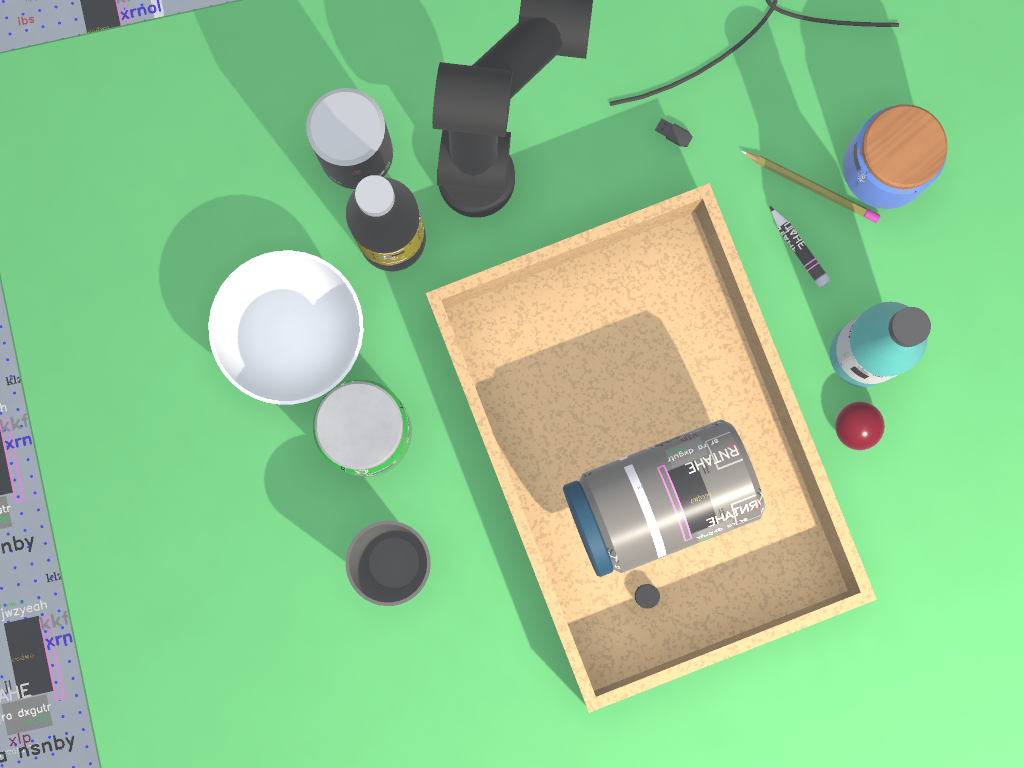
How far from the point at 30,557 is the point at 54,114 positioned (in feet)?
2.73

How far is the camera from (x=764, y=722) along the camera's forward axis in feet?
6.06

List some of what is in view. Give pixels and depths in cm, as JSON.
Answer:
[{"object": "can", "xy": [349, 136], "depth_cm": 176.6}, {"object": "bottle", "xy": [880, 344], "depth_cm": 169.8}]

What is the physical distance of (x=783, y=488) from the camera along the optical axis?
1.86 meters

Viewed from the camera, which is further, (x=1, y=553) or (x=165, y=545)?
(x=1, y=553)

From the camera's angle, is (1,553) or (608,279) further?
(1,553)

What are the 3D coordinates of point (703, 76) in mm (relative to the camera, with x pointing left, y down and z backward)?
(-171, -275, -1893)

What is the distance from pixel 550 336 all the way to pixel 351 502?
0.23 m

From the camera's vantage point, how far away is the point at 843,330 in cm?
181.8

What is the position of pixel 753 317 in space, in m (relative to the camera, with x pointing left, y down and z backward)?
(-0.205, -0.057, -1.800)

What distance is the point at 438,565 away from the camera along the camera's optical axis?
1859 millimetres

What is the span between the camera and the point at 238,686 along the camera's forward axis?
1852mm

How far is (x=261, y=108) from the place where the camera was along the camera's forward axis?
1892 millimetres

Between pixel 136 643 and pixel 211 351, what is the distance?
26.5 cm

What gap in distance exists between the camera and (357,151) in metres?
1.76

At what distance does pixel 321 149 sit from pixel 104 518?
0.39 metres

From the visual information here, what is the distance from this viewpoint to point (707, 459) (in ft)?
5.70
